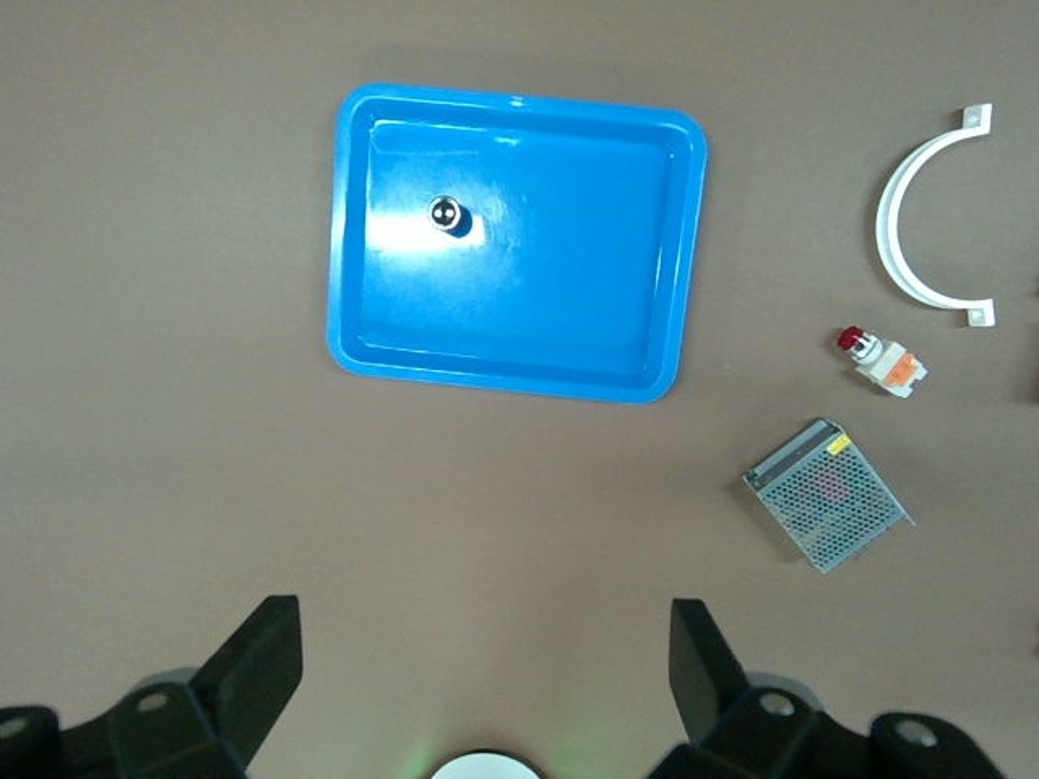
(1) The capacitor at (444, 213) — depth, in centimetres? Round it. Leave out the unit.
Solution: 55
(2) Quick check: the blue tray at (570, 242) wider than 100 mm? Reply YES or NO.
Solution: YES
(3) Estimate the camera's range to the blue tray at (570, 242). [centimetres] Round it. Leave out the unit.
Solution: 60
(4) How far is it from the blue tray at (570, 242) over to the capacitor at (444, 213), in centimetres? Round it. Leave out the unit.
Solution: 13
